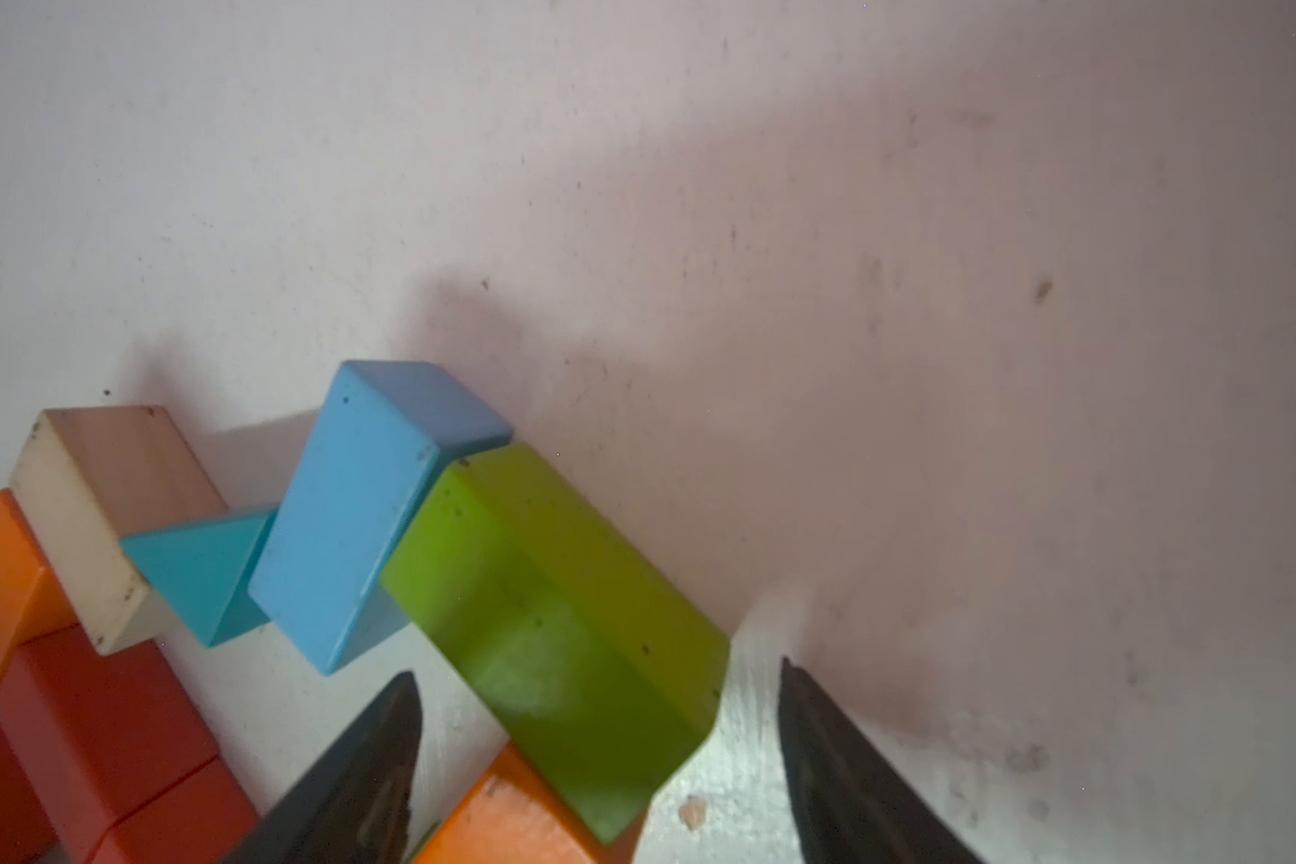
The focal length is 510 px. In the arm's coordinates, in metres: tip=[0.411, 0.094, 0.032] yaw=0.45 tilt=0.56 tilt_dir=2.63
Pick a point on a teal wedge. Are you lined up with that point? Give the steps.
Teal wedge: pixel (201, 569)
Going straight down, the gripper lands at: (610, 699)
Gap right in the image ≈ -0.098 m
Gap up in the image ≈ 0.014 m
Image right, in the arm's axes = (cos(yaw), sin(yaw)) = (cos(0.45), sin(0.45)) = (0.900, 0.435)
Image up, in the arm's axes = (-sin(yaw), cos(yaw)) = (-0.435, 0.900)
Move = gap right × image right + gap up × image up = -0.098 × (0.900, 0.435) + 0.014 × (-0.435, 0.900) = (-0.094, -0.030) m
Goal = tip + move = (0.411, 0.094) + (-0.094, -0.030) = (0.317, 0.064) m
Length of the move = √((-0.094)² + (-0.030)²) = 0.099 m
Lined up (within 0.02 m)? 0.099 ≥ 0.02, so no
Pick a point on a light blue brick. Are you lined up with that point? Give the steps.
Light blue brick: pixel (350, 506)
Going straight down, the gripper lands at: (610, 699)
Gap right in the image ≈ -0.053 m
Gap up in the image ≈ 0.031 m
Image right, in the arm's axes = (cos(yaw), sin(yaw)) = (cos(0.45), sin(0.45)) = (0.900, 0.435)
Image up, in the arm's axes = (-sin(yaw), cos(yaw)) = (-0.435, 0.900)
Move = gap right × image right + gap up × image up = -0.053 × (0.900, 0.435) + 0.031 × (-0.435, 0.900) = (-0.061, 0.005) m
Goal = tip + move = (0.411, 0.094) + (-0.061, 0.005) = (0.350, 0.099) m
Length of the move = √((-0.061)² + 0.005²) = 0.061 m
Lined up (within 0.02 m)? 0.061 ≥ 0.02, so no
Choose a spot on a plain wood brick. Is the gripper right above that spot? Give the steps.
Plain wood brick: pixel (98, 506)
Going straight down, the gripper lands at: (610, 699)
Gap right in the image ≈ -0.135 m
Gap up in the image ≈ 0.025 m
Image right, in the arm's axes = (cos(yaw), sin(yaw)) = (cos(0.45), sin(0.45)) = (0.900, 0.435)
Image up, in the arm's axes = (-sin(yaw), cos(yaw)) = (-0.435, 0.900)
Move = gap right × image right + gap up × image up = -0.135 × (0.900, 0.435) + 0.025 × (-0.435, 0.900) = (-0.132, -0.036) m
Goal = tip + move = (0.411, 0.094) + (-0.132, -0.036) = (0.279, 0.058) m
Length of the move = √((-0.132)² + (-0.036)²) = 0.137 m
Lined up (within 0.02 m)? 0.137 ≥ 0.02, so no
